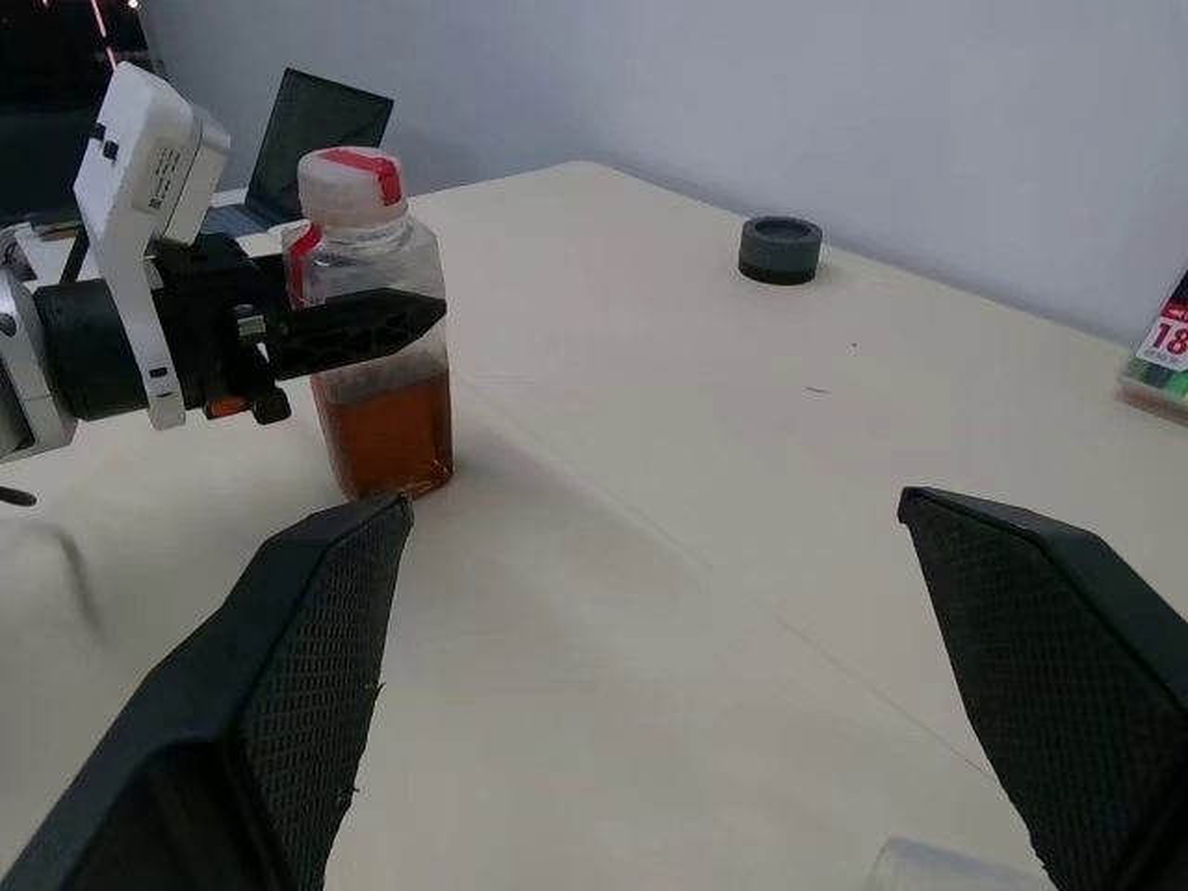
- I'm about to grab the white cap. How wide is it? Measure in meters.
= 0.037
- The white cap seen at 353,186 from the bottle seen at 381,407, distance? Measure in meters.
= 0.093
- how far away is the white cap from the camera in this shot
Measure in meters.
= 0.263
